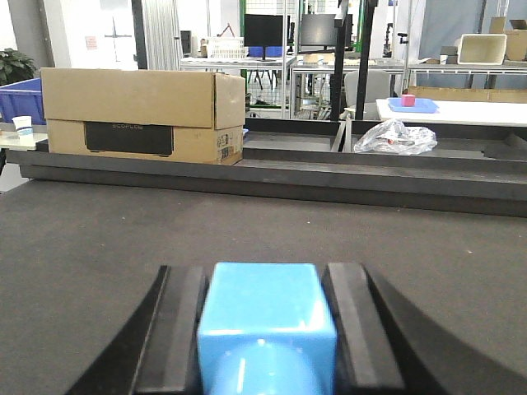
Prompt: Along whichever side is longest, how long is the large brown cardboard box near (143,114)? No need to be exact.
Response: 51 cm

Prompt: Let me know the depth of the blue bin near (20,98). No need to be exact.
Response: 165 cm

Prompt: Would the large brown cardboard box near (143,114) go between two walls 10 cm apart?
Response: No

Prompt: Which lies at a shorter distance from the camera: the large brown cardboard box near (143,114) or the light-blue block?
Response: The light-blue block

